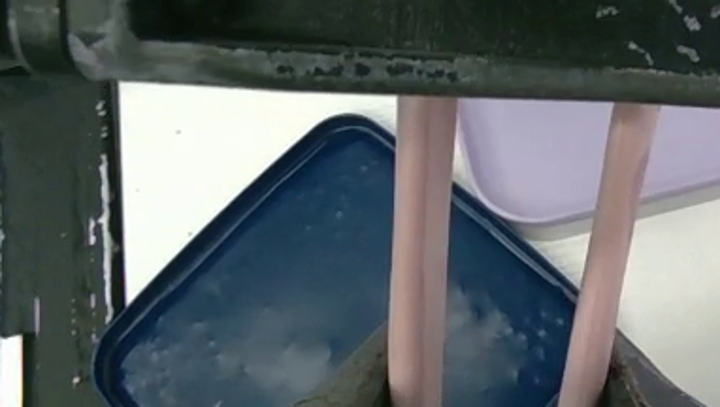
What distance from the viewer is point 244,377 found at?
396 millimetres

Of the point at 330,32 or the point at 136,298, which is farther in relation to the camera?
the point at 136,298

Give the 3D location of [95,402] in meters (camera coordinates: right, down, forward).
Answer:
(-0.124, 0.096, 0.414)

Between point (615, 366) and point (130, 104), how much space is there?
409 millimetres

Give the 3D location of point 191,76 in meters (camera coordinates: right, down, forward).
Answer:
(-0.015, -0.011, 0.078)

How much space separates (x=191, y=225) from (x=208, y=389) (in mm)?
88

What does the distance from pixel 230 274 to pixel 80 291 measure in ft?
0.263

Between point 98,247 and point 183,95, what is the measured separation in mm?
94

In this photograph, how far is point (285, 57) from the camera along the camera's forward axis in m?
0.079

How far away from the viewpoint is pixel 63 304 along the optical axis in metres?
0.440

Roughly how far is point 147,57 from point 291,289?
1.104 feet

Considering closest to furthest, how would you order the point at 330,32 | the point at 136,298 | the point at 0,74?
the point at 330,32 → the point at 136,298 → the point at 0,74

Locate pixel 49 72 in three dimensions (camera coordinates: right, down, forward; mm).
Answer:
(-27, -12, 79)

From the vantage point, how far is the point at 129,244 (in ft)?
1.465

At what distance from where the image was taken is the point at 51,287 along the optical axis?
1.461 ft

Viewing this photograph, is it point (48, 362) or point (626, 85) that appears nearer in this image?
point (626, 85)

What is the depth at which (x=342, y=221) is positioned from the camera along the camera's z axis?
1.358 feet

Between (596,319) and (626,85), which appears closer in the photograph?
(626,85)

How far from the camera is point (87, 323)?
0.432 m

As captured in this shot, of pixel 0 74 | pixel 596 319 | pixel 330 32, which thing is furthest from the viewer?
pixel 0 74

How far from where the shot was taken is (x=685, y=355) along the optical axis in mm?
344

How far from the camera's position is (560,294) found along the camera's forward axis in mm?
369

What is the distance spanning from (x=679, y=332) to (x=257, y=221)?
8.45 inches
